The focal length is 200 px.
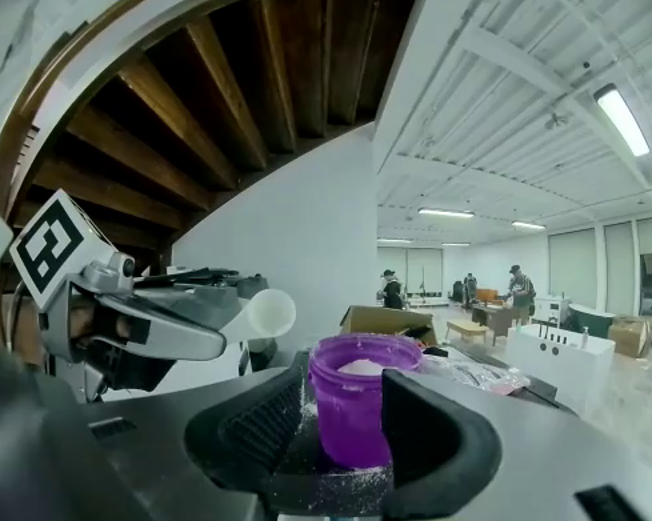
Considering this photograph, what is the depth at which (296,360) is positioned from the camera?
0.604 m

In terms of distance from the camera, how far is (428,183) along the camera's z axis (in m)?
2.920

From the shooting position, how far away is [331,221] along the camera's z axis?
1.628 m

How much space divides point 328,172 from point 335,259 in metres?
0.726

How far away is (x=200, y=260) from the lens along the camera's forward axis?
1563mm

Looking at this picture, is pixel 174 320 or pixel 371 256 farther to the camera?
pixel 371 256

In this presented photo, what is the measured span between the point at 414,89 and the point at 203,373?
5.961 feet

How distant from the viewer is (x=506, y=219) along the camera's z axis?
3.539m

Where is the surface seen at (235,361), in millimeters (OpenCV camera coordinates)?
(-243, 265, 477)

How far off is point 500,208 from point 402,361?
472.1cm

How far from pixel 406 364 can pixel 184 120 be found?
1319 millimetres

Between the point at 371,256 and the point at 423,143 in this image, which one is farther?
the point at 423,143

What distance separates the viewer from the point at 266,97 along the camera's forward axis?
97.2cm

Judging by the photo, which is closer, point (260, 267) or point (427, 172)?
point (260, 267)

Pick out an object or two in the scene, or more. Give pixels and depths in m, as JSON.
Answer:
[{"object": "tub", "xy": [363, 397], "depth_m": 0.197}]

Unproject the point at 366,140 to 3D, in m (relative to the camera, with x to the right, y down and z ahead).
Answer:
(0.346, -1.084, 1.656)

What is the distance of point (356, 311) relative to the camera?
1117mm

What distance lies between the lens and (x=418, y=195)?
3.425 metres
